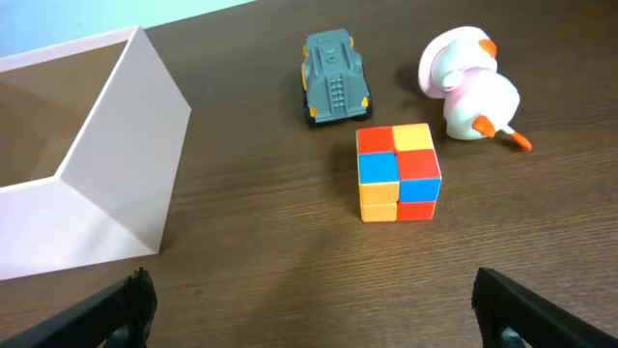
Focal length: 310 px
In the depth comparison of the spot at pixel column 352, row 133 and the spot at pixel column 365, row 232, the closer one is the spot at pixel column 365, row 232.
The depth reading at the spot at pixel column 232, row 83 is 39.3 cm.
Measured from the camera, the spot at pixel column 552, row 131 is 25.7 cm away.
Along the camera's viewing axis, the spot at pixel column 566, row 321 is 6.3 cm out.
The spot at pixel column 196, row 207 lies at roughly 27.8 cm from the camera.
